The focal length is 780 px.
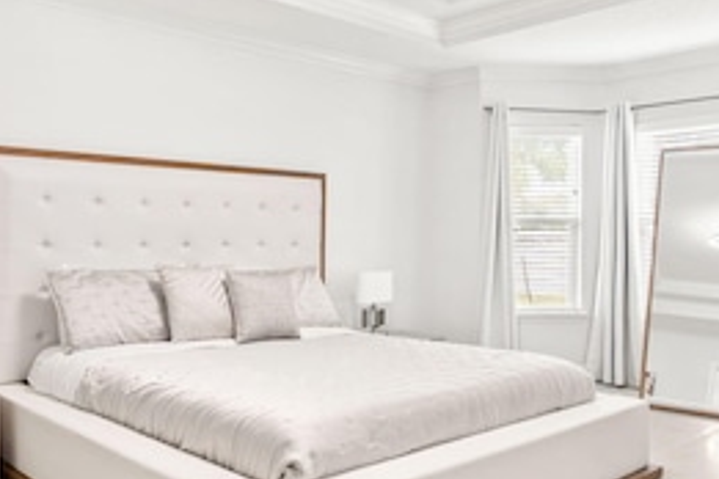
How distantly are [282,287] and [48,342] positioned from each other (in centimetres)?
131

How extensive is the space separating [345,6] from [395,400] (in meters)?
2.75

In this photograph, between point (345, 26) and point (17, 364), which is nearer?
point (17, 364)

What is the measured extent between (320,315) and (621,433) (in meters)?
1.99

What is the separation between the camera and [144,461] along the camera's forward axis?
2680mm

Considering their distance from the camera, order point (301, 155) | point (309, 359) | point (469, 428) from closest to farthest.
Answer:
point (469, 428) < point (309, 359) < point (301, 155)

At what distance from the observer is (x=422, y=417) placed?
9.47 ft

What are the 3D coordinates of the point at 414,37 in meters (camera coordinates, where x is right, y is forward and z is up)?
(0.36, 5.17, 1.35)

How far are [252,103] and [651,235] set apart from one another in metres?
3.13

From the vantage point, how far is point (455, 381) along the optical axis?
3200 millimetres

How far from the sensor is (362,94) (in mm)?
5897

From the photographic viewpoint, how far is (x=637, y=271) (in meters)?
5.93

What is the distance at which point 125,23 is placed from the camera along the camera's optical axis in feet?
14.7

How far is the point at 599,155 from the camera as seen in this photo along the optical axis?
6155 mm

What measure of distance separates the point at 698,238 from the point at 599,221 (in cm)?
80

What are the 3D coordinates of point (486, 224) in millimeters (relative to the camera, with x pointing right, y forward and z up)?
(974, 6020, 122)

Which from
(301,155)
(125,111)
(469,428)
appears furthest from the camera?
(301,155)

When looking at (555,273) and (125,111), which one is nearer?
(125,111)

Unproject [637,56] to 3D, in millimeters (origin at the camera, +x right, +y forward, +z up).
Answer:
(2008, 5643, 1331)

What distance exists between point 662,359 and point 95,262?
12.8 ft

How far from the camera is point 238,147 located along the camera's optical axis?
200 inches

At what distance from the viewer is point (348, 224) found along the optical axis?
229 inches

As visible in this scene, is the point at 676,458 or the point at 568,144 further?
the point at 568,144
